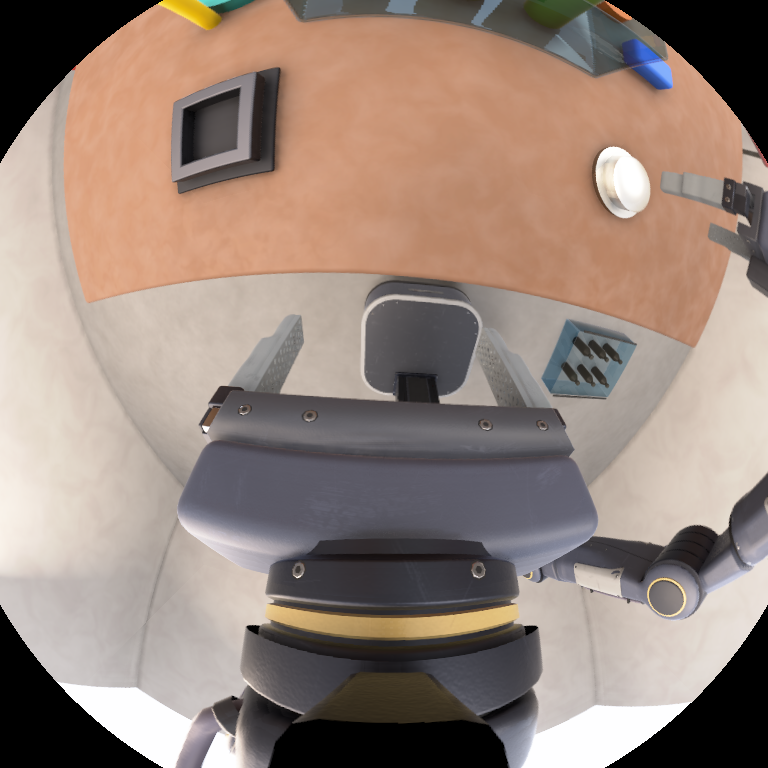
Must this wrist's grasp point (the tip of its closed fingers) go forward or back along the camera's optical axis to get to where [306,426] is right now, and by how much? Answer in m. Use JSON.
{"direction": "back", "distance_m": 0.092}

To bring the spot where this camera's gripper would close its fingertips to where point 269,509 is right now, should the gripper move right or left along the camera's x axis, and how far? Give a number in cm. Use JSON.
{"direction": "left", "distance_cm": 2.9}

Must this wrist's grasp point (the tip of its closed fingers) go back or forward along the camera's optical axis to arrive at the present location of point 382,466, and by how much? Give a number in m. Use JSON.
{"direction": "back", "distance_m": 0.100}

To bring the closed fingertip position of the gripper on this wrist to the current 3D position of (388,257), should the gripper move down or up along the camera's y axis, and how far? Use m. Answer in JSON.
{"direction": "up", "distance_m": 0.113}

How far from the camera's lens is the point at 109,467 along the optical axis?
1486mm

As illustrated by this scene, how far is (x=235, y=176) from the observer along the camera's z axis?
0.664ft

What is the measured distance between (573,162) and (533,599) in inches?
142.00

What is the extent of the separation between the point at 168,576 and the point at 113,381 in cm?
232.4

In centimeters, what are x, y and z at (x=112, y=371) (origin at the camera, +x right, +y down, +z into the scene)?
(-237.3, -10.9, 146.6)

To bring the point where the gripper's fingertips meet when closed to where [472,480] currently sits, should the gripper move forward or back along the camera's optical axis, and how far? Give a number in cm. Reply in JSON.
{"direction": "back", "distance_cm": 10.3}

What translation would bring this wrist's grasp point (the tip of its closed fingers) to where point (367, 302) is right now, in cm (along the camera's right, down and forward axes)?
(-7.0, -29.1, 86.2)

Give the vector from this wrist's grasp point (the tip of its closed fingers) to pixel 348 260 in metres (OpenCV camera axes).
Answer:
(-0.046, -0.111, 0.122)

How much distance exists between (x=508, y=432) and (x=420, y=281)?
115.5 cm

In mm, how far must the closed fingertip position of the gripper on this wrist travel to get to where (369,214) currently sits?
177

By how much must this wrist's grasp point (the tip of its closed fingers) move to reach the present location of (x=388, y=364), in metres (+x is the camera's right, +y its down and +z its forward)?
(0.014, -0.050, 0.943)

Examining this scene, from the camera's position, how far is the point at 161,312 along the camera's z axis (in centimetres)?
117.7

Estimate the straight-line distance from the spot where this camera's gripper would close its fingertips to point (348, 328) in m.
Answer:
1.157

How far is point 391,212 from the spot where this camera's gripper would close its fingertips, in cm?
17.6

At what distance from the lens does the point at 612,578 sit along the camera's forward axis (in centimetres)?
18.5

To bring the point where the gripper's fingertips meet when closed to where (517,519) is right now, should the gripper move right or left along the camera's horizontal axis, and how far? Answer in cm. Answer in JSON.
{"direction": "right", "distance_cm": 2.5}
